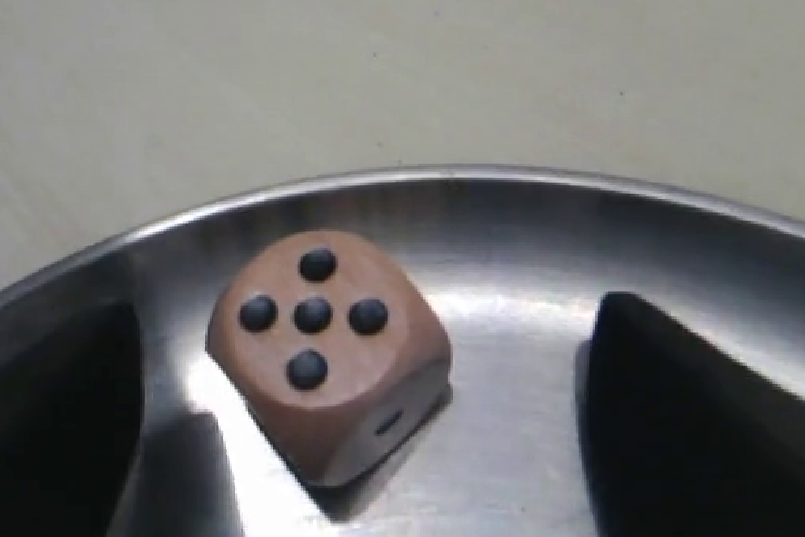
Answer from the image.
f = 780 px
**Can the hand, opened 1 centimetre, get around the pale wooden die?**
No

